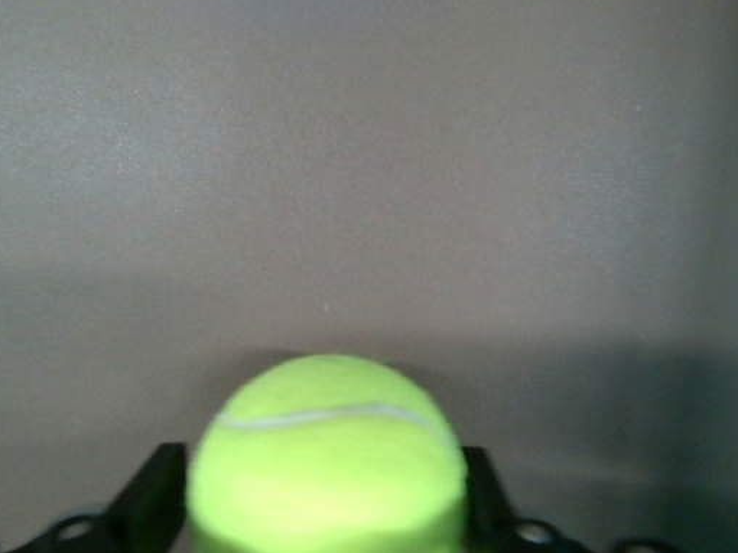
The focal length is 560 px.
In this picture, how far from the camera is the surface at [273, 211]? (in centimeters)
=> 16.4 cm.
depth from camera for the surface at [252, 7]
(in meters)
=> 0.161 m.
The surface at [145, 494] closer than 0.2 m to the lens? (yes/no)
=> Yes.
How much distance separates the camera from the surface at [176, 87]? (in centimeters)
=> 16.1 cm.
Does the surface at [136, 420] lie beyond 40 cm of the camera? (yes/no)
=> No.
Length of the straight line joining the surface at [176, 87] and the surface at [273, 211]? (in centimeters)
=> 4.6 cm.
